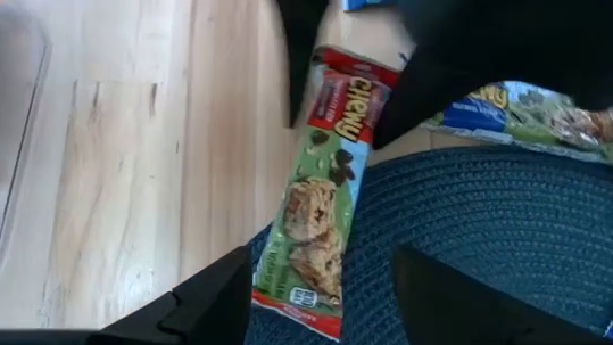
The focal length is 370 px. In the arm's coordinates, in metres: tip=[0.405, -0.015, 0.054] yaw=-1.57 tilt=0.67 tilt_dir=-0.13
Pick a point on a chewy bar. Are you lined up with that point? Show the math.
Chewy bar: pixel (297, 276)
Going straight down, the gripper lands at: (307, 277)
Offset right in the image ≈ -0.004 m
Offset up in the image ≈ 0.000 m
Image right, in the arm's axes = (cos(yaw), sin(yaw)) = (cos(-1.57), sin(-1.57)) = (0.001, -1.000)
Image up, in the arm's axes = (-sin(yaw), cos(yaw)) = (1.000, 0.001)
Move = offset right × image right + offset up × image up = -0.004 × (0.001, -1.000) + 0.000 × (1.000, 0.001) = (0.000, 0.004) m
Goal = tip + move = (0.405, -0.015) + (0.000, 0.004) = (0.405, -0.011) m
Length of the move = √(0.000² + 0.004²) = 0.004 m
Lined up (within 0.02 m)? 0.004 < 0.02, so yes
